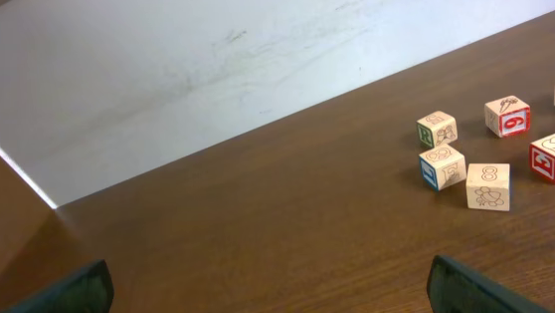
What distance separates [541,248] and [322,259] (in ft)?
0.561

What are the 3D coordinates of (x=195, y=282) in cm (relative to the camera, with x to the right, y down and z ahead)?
(-8.9, 13.7, 34.8)

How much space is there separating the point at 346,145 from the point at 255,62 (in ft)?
0.757

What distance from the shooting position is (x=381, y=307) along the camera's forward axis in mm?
249

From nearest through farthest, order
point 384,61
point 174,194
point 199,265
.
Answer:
point 199,265
point 174,194
point 384,61

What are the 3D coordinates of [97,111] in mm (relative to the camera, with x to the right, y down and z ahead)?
(-336, -85, 597)

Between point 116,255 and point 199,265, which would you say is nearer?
point 199,265

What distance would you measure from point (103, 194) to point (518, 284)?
68.1 cm

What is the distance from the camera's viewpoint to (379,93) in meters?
0.558

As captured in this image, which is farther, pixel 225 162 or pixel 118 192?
pixel 118 192

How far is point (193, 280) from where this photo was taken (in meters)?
0.352

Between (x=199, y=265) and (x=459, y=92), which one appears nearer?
(x=199, y=265)

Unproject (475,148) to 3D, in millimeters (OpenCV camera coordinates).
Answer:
(218, -9, 356)

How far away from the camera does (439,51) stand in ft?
1.912

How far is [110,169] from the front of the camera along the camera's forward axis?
0.662 m

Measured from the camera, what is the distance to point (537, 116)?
36.0 centimetres

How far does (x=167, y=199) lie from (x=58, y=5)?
35.5 cm

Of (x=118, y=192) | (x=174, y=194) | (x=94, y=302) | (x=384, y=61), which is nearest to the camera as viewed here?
(x=94, y=302)

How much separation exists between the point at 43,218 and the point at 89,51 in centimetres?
37.2

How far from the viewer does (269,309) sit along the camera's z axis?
286mm

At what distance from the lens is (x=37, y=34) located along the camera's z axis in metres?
0.525

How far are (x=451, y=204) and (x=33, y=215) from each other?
0.751 m

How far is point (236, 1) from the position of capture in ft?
1.703
